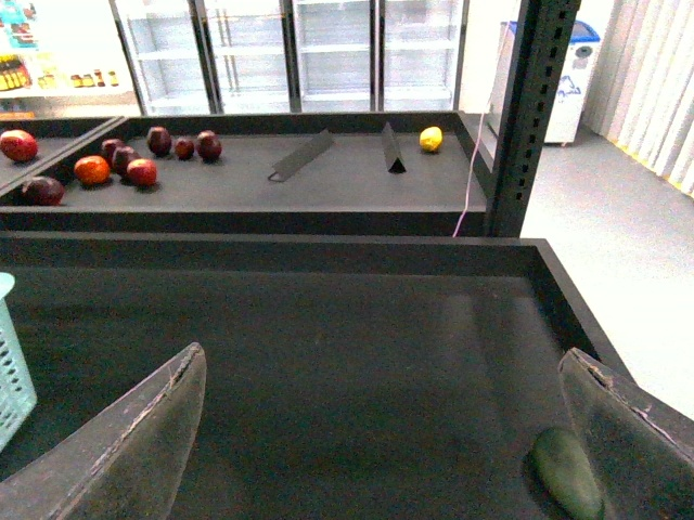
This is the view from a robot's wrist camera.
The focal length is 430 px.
Operator: What's the as-the-crow-flies distance from the point at pixel (13, 358) to the yellow lemon at pixel (432, 139)? Measure in centimetres. Format: JSON
Robot: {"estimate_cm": 113.1}
Operator: In terms of distance to the camera, which is greater: the point at pixel (13, 358) or the yellow lemon at pixel (432, 139)? Format: JSON
Robot: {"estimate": "yellow lemon"}
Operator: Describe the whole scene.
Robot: Two dark, rimmed surfaces sit one behind the other, with a dark green, elongated item on the nearer one and several red and dark red round items and a yellow one on the farther one. Part of a pale, textured object shows at the left edge, and dark gripper fingers reach in from both lower corners. Behind them are white shelves, and a pale floor runs along the right side.
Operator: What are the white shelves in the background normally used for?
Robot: Storing or displaying things
Operator: Is the gap between the camera and the point at (31, 186) smaller than 60 centimeters? Format: JSON
Robot: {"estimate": false}
Operator: Which one is deeper in the image, the point at (170, 380) or the point at (502, 393)? Format: JSON
Robot: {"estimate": "point at (502, 393)"}
